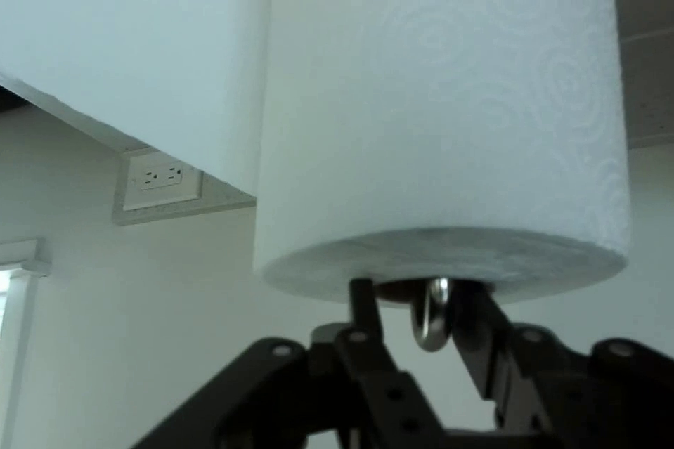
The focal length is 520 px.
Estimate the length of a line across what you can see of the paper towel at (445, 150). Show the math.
Real span ≈ 11.0 cm
Endpoints: (261, 150), (625, 150)
Span in the image = 625 - 261 = 364 px
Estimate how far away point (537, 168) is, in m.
0.131
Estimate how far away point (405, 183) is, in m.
0.130
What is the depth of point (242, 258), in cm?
61.1
